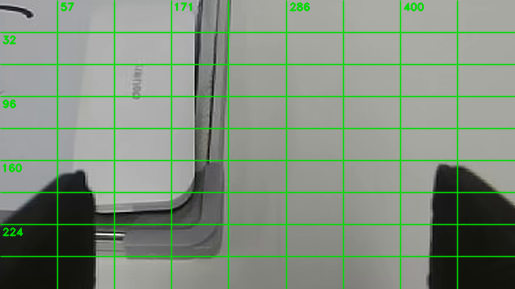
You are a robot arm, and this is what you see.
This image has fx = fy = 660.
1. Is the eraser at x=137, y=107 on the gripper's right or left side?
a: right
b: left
b
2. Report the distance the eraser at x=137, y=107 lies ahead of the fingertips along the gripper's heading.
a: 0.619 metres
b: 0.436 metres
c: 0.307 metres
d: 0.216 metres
d
